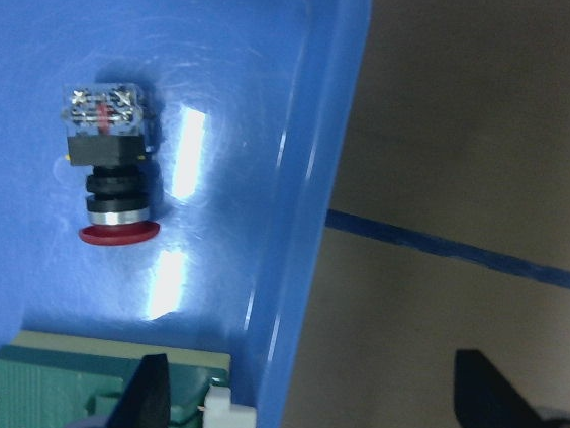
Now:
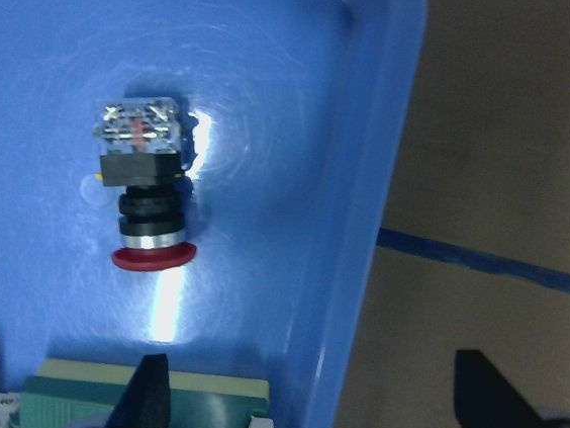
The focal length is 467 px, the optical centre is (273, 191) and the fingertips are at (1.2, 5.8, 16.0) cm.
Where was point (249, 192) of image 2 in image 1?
[211, 175]
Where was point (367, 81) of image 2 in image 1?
[317, 75]
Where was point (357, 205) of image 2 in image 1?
[306, 193]
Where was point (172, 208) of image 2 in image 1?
[135, 188]
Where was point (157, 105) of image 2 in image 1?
[121, 90]
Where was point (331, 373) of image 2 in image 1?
[284, 349]
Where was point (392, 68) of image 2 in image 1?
[340, 63]
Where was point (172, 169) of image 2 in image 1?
[135, 151]
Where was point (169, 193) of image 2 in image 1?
[132, 173]
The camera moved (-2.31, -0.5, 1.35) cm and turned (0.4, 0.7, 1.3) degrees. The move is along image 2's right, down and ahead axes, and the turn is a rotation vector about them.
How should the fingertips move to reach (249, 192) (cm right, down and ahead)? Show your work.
Same point in image 1: (211, 175)
Lens distortion: small
Without the rotation = (211, 175) rotated by (-0.4, -0.7, -1.3) degrees = (205, 180)
Shift in x = 205 - 249 = -44 px
Pixels from centre = 205 - 273 = -68 px
Depth = (focal length × move right - pixels from centre × move ahead) / shift = (467 × (-2.31) - (-68) × 1.35) / (-44) = (-1078.77 - (-91.8)) / (-44) = -986.97 / (-44) = 22.4 cm
Right of the camera = (x - centre x) × depth / focal length = (249 - 273) × 22.4 / 467 = -1.2 cm
Down from the camera = (y - centre y) × depth / focal length = (192 - 191) × 22.4 / 467 = 0.0 cm
From the fingertips = (right, down, depth) - fingertips = (-1.2, 0.0, 22.4) - (1.2, 5.8, 16.0) = (-2.4, -5.8, 6.4) cm
If I closed now, would that point be between the fingertips? no
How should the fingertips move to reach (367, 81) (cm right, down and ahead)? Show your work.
Same point in image 1: (317, 75)
Lens distortion: small
Without the rotation = (317, 75) rotated by (-0.4, -0.7, -1.3) degrees = (309, 78)
Shift in x = 309 - 367 = -58 px
Pixels from centre = 309 - 273 = 36 px
Depth = (focal length × move right - pixels from centre × move ahead) / shift = (467 × (-2.31) - 36 × 1.35) / (-58) = (-1078.77 - 48.6) / (-58) = -1127.37 / (-58) = 19.4 cm
Right of the camera = (x - centre x) × depth / focal length = (367 - 273) × 19.4 / 467 = 3.9 cm
Down from the camera = (y - centre y) × depth / focal length = (81 - 191) × 19.4 / 467 = -4.6 cm
From the fingertips = (right, down, depth) - fingertips = (3.9, -4.6, 19.4) - (1.2, 5.8, 16.0) = (2.7, -10.4, 3.4) cm
If I closed now, would that point be between the fingertips? no
